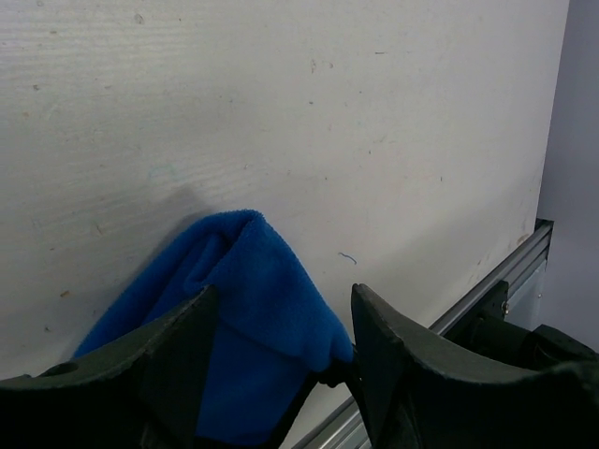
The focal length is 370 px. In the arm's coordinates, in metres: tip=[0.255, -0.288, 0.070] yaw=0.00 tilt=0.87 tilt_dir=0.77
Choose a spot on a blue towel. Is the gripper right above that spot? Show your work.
Blue towel: at (279, 334)
Where the gripper would land: (249, 268)
Error right in the picture: about 0.015 m
Error up in the picture: about -0.040 m
Picture right, in the arm's axes = (cos(yaw), sin(yaw)) = (cos(0.00), sin(0.00)) = (1.000, 0.000)
Picture up, in the arm's axes = (-sin(yaw), cos(yaw)) = (0.000, 1.000)
Move = error right * picture right + error up * picture up = 0.015 * (1.000, 0.000) + (-0.040) * (0.000, 1.000) = (0.015, -0.040) m
Goal = tip + move = (0.255, -0.288) + (0.015, -0.040) = (0.270, -0.328) m
Distance to move = sqrt(0.015^2 + (-0.040)^2) = 0.043 m
Lined up (within 0.02 m)? 0.043 >= 0.02, so no
